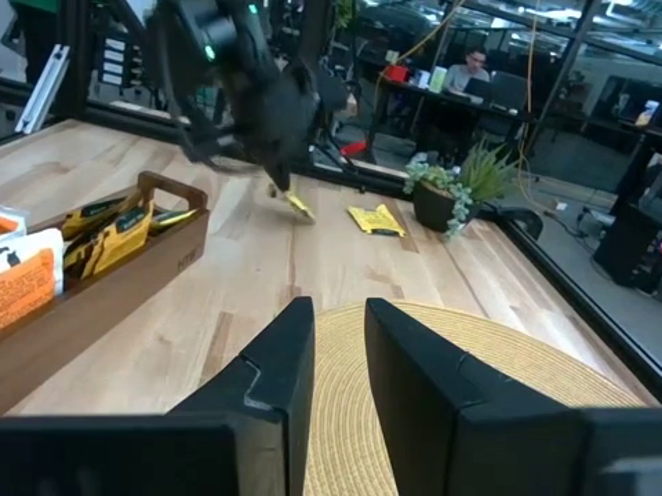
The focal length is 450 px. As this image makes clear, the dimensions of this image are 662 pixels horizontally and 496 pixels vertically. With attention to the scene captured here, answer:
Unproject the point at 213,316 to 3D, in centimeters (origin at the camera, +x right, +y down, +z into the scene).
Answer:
(-9.5, 5.5, 35.4)

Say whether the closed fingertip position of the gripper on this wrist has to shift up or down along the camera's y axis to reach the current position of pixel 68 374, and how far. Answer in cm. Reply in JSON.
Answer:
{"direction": "down", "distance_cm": 6.0}

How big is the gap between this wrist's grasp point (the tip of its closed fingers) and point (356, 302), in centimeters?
32.5

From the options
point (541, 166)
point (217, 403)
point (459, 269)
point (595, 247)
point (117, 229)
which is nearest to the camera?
point (217, 403)

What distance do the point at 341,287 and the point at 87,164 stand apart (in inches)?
14.24

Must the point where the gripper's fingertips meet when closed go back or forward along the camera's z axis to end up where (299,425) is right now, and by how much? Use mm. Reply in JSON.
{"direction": "back", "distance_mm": 37}

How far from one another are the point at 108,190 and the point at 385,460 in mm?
412

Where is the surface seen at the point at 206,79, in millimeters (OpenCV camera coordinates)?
(-107, -144, 376)

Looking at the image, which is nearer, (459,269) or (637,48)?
(459,269)

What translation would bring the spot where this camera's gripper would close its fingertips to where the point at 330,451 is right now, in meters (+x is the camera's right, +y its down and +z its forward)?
(-0.005, 0.104, 0.159)

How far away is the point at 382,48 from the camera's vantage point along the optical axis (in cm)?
386.3

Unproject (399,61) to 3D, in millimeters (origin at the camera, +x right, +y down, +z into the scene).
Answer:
(583, -1609, 3880)

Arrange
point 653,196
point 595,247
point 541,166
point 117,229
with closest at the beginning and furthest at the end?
1. point 117,229
2. point 653,196
3. point 595,247
4. point 541,166

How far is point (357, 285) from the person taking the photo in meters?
0.464

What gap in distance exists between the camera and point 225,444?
0.033m

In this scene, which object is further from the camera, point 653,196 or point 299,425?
point 653,196

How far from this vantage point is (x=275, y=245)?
1.614 feet

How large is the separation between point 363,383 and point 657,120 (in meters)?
4.384

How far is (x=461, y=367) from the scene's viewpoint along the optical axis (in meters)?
0.071

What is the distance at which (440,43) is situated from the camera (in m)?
3.859

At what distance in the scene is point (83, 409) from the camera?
24.6 cm

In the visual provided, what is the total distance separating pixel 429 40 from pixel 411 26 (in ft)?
0.631

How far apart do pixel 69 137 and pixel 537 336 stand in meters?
0.649

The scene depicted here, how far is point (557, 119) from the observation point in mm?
4129

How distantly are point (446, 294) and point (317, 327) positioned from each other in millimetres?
183

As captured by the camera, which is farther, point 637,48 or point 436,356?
point 637,48

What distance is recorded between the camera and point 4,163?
486 mm
